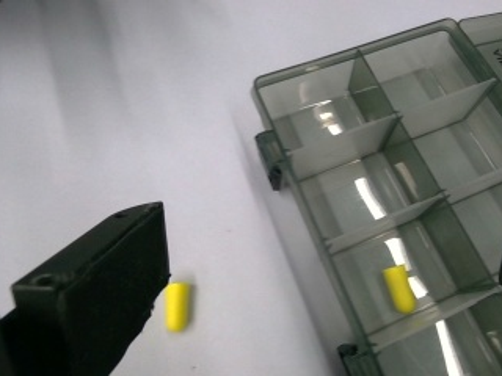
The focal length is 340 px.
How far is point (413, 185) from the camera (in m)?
0.192
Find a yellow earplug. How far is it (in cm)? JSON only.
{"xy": [396, 274], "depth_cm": 18.2}
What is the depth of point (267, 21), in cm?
25.6
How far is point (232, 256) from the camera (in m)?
0.195
